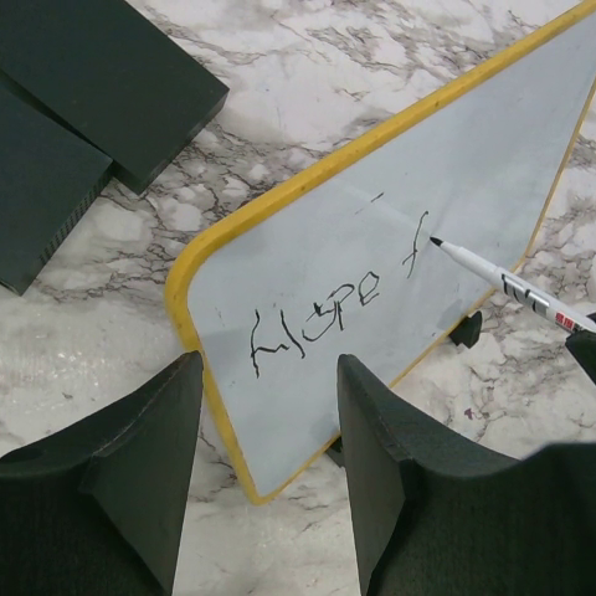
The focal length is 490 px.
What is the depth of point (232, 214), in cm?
14.8
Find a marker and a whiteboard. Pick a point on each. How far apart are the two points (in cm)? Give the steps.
Marker: pixel (544, 304), depth ≈ 22.3 cm
Whiteboard: pixel (324, 270), depth ≈ 19.3 cm
Gap across the image ≈ 10.4 cm
Depth gap = 22.3 - 19.3 = 3.0 cm
Total distance = sqrt(gap across the image^2 + depth gap^2) = sqrt(10.4^2 + 3.0^2) = 10.8 cm
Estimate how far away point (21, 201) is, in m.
0.280
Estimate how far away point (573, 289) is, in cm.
45.8
